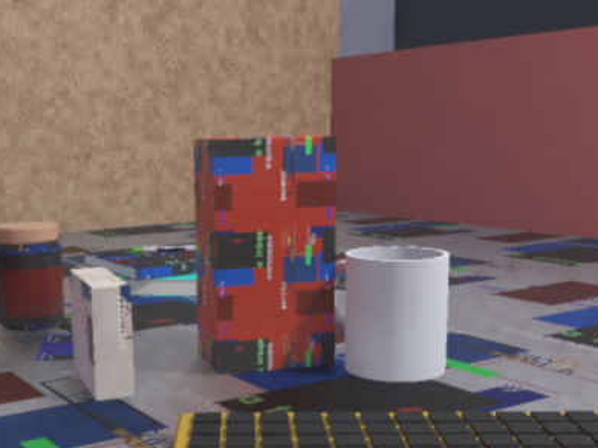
range to the jar @ 28,275 (cm):
76.8
farther object (the spot at pixel 303,334 | the spot at pixel 578,416):
spot at pixel 303,334
far object the spot at pixel 158,256 vs the box @ 265,251:
spot at pixel 158,256
more distant: the spot at pixel 233,353 or the spot at pixel 568,49:
spot at pixel 568,49
